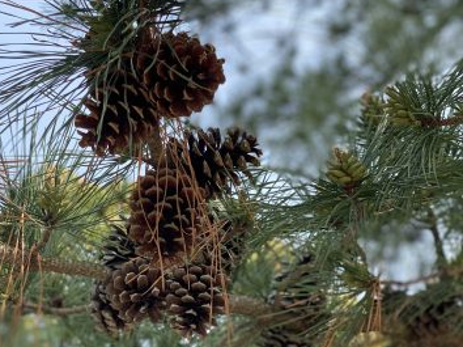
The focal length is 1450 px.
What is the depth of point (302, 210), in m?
1.198
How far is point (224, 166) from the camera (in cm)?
113.2
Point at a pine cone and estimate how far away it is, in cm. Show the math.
Pixel: (165, 216)
Edge pixels: (165, 168), (165, 266)
Span in pixels = 266 - 168 = 98 px
Actual span ≈ 7.5 cm
Distance from the camera = focal length × actual span / span in pixels = 1450 × 7.5 / 98 = 111.0 cm
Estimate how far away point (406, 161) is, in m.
1.201
